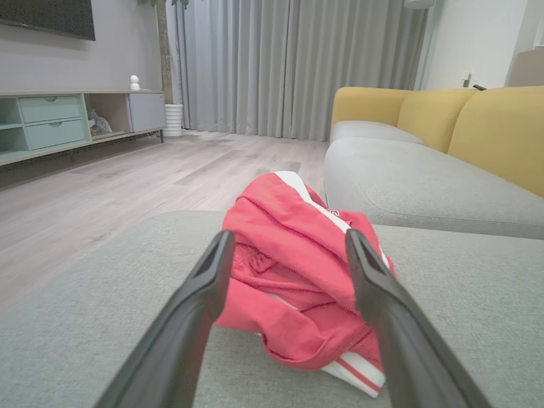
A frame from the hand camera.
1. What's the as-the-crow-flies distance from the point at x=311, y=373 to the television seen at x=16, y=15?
244 cm
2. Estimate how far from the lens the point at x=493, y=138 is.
110 cm
